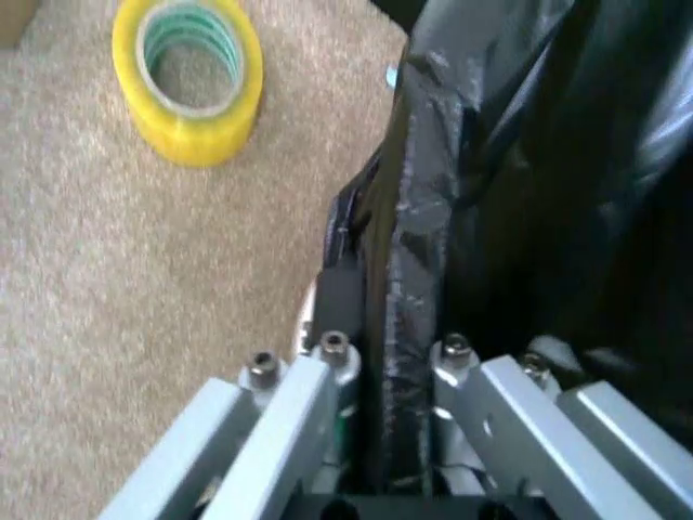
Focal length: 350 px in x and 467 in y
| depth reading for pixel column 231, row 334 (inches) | 12.6 |
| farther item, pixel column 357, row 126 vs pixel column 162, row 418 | pixel column 357, row 126 |
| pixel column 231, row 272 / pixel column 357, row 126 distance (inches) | 7.5 |
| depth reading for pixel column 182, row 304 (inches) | 12.3 |
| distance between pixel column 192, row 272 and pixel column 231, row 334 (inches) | 2.2 |
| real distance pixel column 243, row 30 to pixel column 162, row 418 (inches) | 10.7 |
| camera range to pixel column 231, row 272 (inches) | 13.0 |
